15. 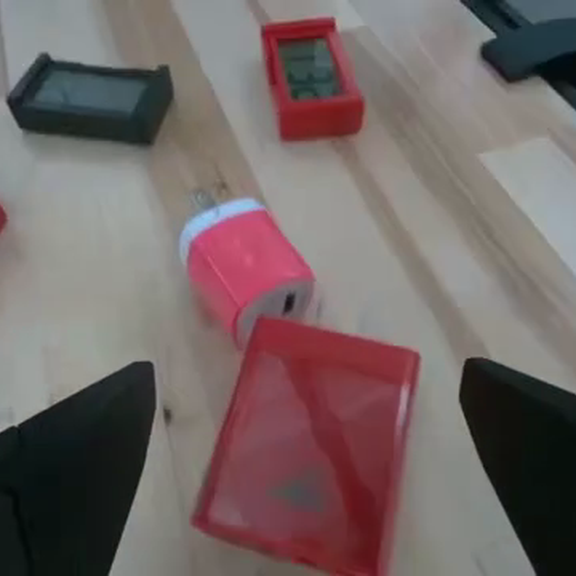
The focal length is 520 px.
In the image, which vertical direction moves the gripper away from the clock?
down
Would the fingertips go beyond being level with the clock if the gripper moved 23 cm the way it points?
yes
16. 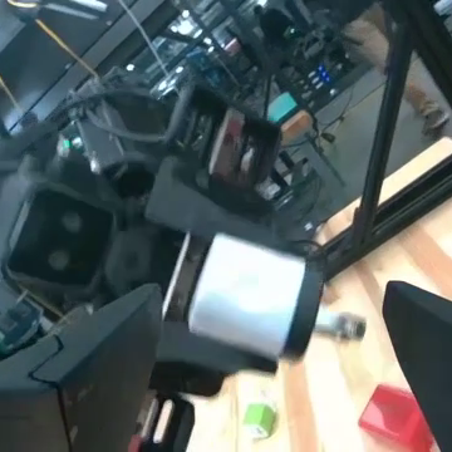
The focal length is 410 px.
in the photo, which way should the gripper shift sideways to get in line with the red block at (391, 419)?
right
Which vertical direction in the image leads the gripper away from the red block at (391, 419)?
up
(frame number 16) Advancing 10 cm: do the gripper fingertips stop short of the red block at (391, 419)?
yes
